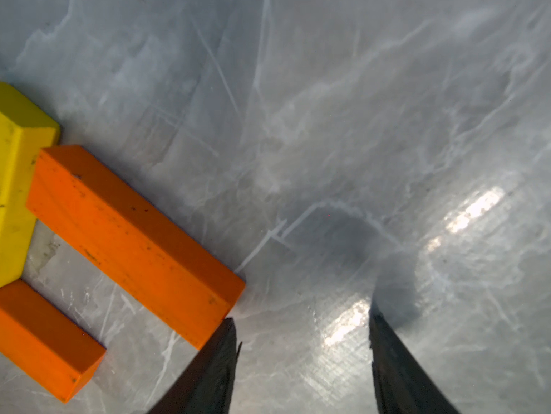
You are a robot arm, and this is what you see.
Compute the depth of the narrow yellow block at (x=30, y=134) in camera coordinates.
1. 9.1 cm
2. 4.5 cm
1
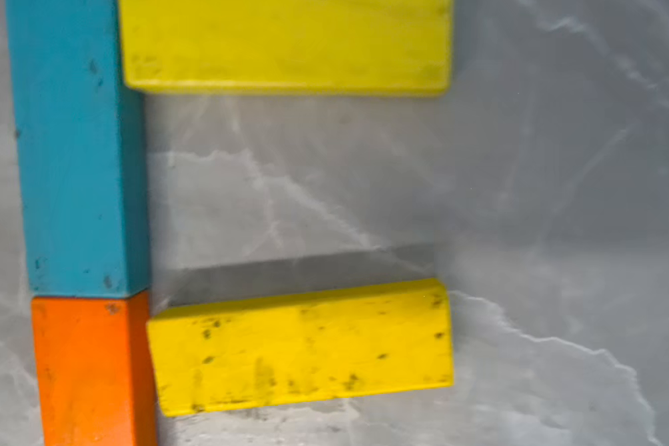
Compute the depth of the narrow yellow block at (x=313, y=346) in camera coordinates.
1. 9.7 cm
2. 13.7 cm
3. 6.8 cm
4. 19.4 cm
2
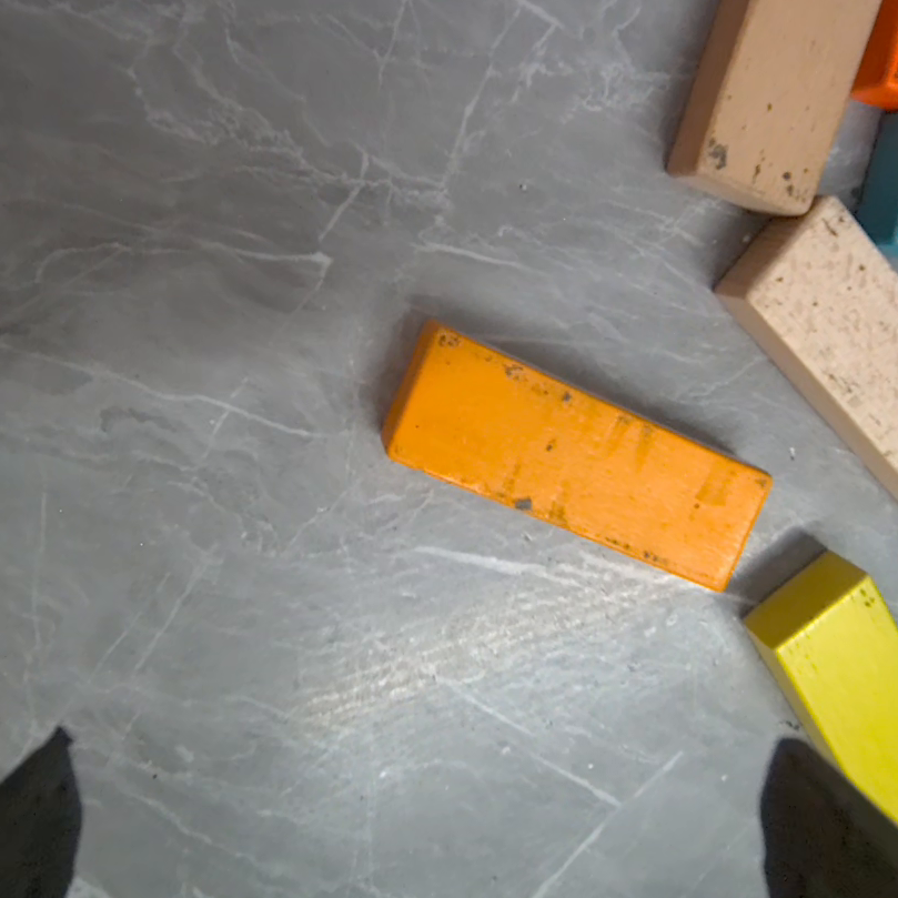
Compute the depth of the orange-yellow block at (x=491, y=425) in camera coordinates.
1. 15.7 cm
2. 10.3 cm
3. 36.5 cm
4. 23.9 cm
1
